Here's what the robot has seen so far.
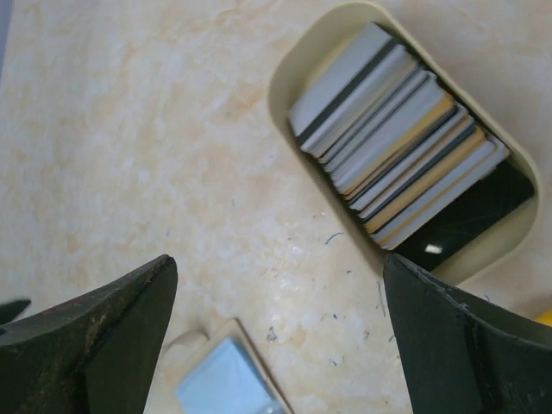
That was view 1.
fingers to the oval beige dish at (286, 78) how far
169mm.
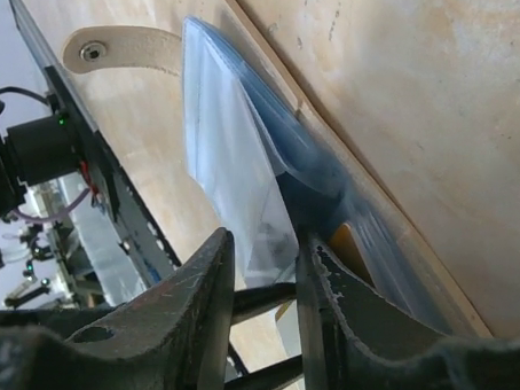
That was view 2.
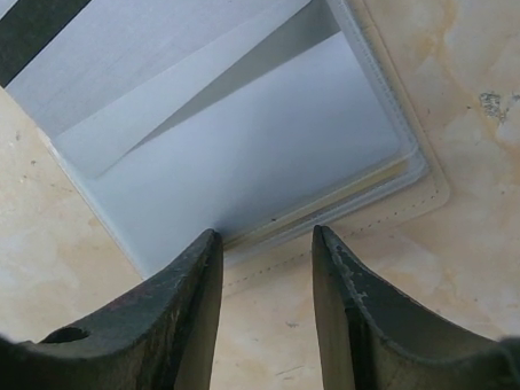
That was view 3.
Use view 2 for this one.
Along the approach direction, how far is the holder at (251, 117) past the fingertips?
21mm.
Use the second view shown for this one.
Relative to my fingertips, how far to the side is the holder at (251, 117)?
Left 4mm.
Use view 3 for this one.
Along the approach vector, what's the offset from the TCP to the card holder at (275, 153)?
15mm.
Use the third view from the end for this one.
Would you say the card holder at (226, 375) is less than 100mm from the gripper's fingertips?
Nope.
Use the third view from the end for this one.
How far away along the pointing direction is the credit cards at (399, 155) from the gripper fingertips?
91mm.
